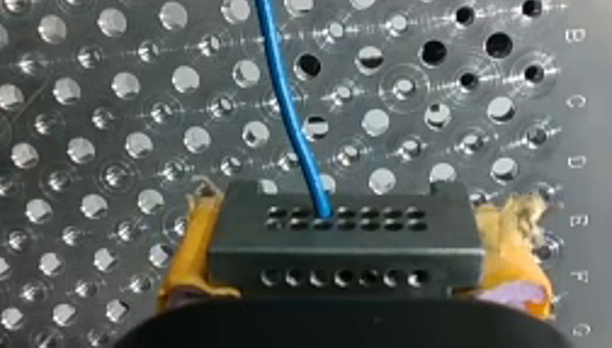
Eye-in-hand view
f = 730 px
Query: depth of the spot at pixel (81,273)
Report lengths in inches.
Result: I'd estimate 10.4 inches.
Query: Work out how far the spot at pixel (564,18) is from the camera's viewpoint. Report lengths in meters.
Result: About 0.219 meters.
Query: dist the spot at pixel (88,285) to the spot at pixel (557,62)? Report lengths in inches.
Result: Around 7.1 inches, point to point.
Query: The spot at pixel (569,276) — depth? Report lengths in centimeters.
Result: Its depth is about 24.2 centimeters.
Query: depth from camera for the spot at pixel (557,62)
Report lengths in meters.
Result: 0.223 meters.
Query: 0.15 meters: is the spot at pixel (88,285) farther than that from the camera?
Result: yes
